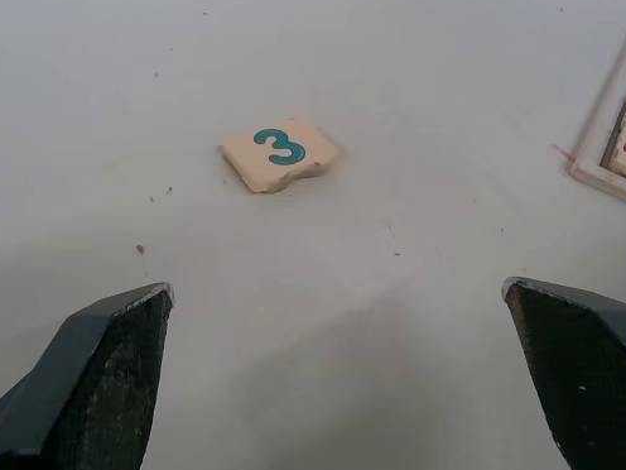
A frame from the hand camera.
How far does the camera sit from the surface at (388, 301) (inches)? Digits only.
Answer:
5.6
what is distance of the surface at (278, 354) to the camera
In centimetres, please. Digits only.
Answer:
12.6
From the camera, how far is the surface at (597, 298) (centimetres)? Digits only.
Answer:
8.2
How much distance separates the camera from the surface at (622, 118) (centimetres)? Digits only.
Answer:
23.3
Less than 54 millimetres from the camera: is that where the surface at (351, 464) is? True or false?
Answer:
False
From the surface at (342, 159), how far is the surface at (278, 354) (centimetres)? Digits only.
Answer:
8.3
